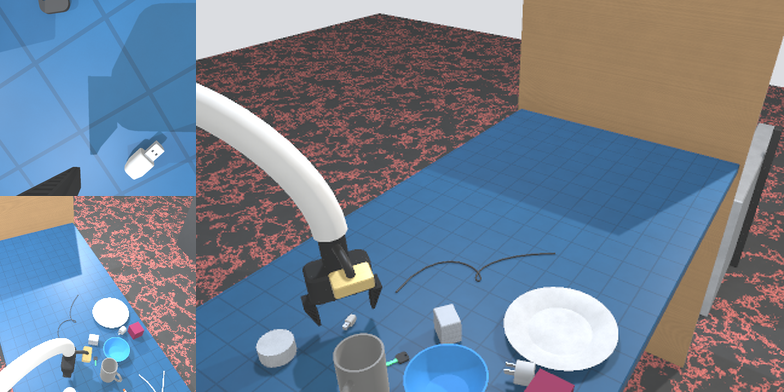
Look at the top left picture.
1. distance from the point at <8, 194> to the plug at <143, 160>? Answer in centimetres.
11.4
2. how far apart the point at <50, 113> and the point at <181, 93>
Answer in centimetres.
9.4
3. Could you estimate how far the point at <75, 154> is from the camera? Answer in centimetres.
15.8
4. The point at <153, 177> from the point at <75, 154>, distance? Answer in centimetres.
6.1
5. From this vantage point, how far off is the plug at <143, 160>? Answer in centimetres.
13.5
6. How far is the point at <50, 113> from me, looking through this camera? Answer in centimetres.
15.5
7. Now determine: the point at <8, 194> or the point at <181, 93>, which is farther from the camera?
point at <8, 194>
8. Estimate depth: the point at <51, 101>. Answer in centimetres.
15.3
